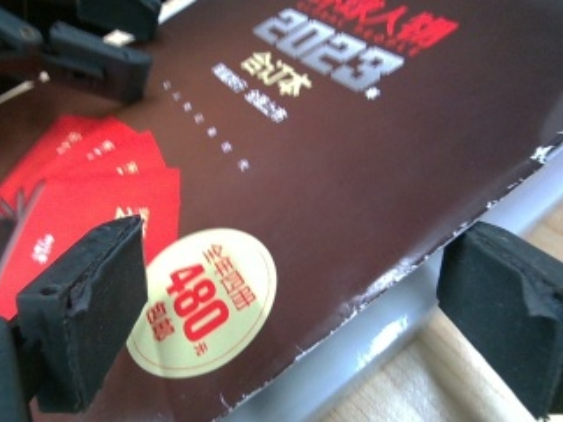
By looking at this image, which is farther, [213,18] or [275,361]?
[213,18]

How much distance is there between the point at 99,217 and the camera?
12.5 cm

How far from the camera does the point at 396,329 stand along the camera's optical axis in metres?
0.112

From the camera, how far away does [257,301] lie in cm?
10.3

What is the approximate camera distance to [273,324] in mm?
99

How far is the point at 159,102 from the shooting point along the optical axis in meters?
0.169

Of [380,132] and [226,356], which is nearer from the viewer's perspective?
[226,356]

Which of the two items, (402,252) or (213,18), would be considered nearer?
(402,252)

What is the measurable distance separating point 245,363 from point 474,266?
0.186ft

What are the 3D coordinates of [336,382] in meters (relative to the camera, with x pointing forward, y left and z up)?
(0.106, -0.015, -0.047)

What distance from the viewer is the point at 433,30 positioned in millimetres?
153

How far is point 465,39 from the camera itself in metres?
0.145

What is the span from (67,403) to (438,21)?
0.569 ft

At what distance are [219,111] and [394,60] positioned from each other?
0.071 meters

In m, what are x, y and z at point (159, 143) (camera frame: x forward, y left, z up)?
(0.152, 0.049, 0.027)

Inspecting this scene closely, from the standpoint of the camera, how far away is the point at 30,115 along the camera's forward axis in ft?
0.610

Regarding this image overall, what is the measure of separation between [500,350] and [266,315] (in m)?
0.052

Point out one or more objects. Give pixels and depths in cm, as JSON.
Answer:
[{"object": "cream round sticker", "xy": [201, 301], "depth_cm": 10.6}]
